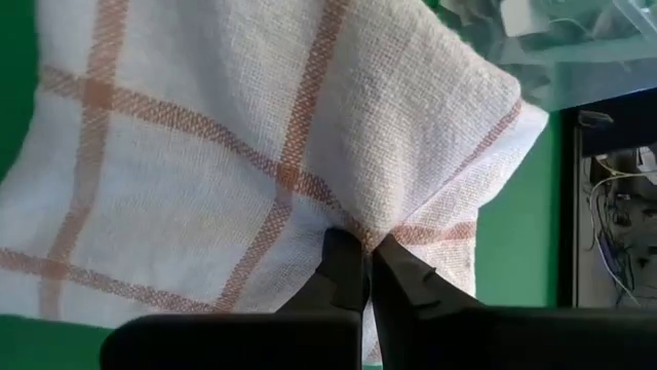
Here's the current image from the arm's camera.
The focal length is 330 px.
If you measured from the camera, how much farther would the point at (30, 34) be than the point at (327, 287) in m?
0.114
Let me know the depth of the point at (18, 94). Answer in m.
0.174
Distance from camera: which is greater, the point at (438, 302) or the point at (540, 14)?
point at (540, 14)
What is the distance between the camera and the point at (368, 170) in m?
0.095
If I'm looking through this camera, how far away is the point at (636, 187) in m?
2.716
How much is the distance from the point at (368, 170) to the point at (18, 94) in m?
0.199
